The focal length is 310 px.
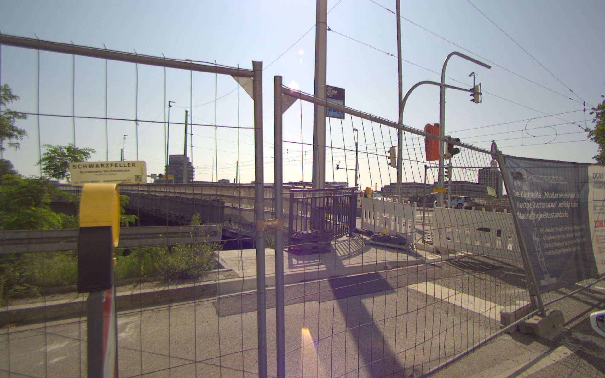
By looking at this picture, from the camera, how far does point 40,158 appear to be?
564 cm

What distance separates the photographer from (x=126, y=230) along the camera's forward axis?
500cm

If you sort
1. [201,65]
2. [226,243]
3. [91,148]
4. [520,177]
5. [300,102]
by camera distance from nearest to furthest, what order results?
[201,65] < [300,102] < [520,177] < [91,148] < [226,243]

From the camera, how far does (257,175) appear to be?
1546 mm

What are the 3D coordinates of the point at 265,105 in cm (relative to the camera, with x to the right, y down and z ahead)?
(-17, -35, 133)

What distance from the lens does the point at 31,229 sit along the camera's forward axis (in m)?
4.95

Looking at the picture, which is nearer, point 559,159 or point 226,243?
point 559,159

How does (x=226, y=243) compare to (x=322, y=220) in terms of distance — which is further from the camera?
(x=226, y=243)

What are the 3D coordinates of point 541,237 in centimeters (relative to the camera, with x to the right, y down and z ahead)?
(313, 60, 411)

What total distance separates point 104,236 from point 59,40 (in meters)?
4.55

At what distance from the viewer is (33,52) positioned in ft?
3.77

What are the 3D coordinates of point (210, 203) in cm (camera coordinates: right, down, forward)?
(-498, 63, 1646)

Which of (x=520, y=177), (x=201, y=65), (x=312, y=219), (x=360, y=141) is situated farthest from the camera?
(x=312, y=219)

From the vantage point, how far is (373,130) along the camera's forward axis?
209 centimetres

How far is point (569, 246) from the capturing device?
4611mm

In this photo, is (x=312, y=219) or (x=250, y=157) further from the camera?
(x=312, y=219)

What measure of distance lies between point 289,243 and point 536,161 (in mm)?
4558

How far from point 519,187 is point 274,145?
393cm

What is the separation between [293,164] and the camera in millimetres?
1398

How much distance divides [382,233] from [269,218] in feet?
16.6

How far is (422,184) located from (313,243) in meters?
3.19

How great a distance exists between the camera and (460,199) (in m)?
32.0

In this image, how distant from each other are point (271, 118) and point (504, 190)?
343cm
